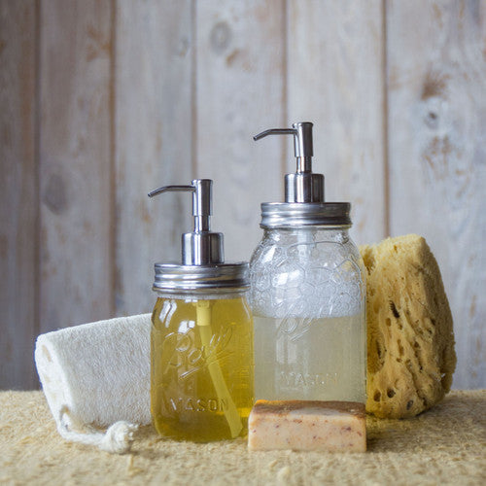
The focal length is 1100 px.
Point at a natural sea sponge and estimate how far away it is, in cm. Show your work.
Location: (406, 328)
Endpoints: (402, 236), (410, 415)
Size in pixels = √((410 − 402)² + (415 − 236)²) = 179 px
Real size ≈ 14.9 cm
Depth = focal length × real size ÷ size in pixels = 1100 × 14.9 ÷ 179 = 91.6 cm
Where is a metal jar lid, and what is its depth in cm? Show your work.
Location: (200, 277)
Endpoints: (155, 279), (248, 276)
Size in pixels = √((248 − 155)² + (279 − 276)²) = 93 px
Real size ≈ 7.0 cm
Depth = focal length × real size ÷ size in pixels = 1100 × 7.0 ÷ 93 = 82.8 cm
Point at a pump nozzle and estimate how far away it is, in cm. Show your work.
Location: (201, 232)
Endpoints: (191, 181), (207, 264)
Size in pixels = √((207 − 191)² + (264 − 181)²) = 85 px
Real size ≈ 6.4 cm
Depth = focal length × real size ÷ size in pixels = 1100 × 6.4 ÷ 85 = 82.8 cm
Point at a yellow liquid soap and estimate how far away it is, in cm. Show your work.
Location: (201, 367)
Endpoints: (201, 299), (201, 441)
Size in pixels = 441 − 299 = 142 px
Real size ≈ 10.8 cm
Depth = focal length × real size ÷ size in pixels = 1100 × 10.8 ÷ 142 = 83.7 cm
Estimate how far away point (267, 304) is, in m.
0.87
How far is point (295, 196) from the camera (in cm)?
86.8
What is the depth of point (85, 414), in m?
0.86
